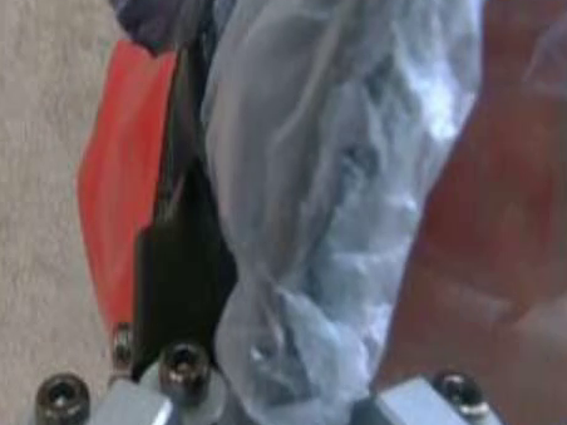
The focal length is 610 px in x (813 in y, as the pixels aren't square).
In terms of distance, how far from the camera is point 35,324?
0.438 m

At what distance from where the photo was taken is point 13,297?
1.415 feet

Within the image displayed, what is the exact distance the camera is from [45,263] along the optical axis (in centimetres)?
45.0

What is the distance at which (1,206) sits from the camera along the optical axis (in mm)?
437

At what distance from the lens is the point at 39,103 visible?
46.7 cm
